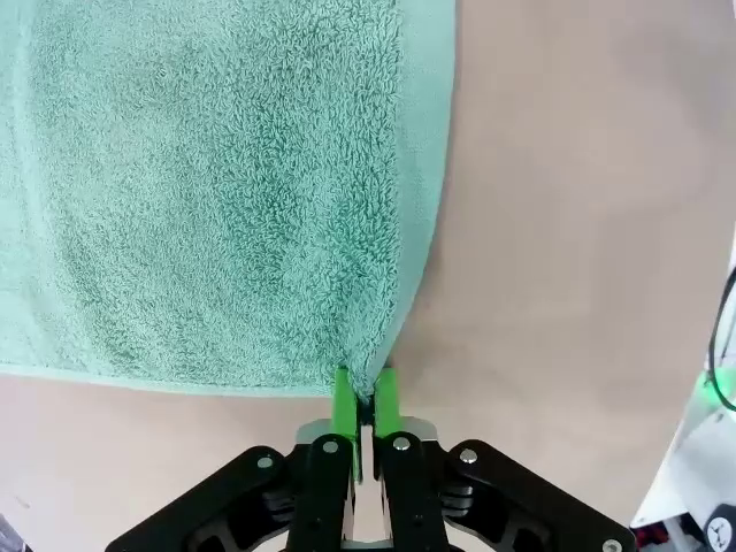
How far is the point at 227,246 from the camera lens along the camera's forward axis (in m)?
0.14

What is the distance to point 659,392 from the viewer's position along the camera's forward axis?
0.15 m

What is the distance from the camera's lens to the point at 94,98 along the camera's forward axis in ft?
0.39

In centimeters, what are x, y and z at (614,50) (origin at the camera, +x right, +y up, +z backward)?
(8.1, 7.6, -10.4)

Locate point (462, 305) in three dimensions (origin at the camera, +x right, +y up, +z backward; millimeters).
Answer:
(34, -7, -142)

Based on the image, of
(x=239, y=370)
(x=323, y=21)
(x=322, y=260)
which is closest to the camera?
(x=323, y=21)

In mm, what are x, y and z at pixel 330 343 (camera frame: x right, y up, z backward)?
(-13, -21, -149)

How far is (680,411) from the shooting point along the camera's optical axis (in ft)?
0.51

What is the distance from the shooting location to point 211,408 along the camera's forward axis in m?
0.17

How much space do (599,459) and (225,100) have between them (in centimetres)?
21.9

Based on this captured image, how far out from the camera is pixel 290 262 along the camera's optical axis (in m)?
0.14

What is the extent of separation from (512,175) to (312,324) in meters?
0.09

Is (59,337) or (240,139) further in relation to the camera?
(59,337)

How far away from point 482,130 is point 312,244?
0.216 feet

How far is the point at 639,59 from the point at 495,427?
0.15 metres

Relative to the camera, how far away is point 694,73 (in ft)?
0.33

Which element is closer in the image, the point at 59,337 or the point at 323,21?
the point at 323,21

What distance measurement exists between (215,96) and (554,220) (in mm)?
118

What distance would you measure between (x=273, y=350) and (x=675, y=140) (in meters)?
0.17

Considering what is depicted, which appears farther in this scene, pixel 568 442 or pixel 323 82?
pixel 568 442

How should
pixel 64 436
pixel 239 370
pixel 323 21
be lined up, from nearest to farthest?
pixel 323 21 → pixel 239 370 → pixel 64 436

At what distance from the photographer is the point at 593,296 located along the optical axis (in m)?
0.14

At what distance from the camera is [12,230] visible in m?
0.14
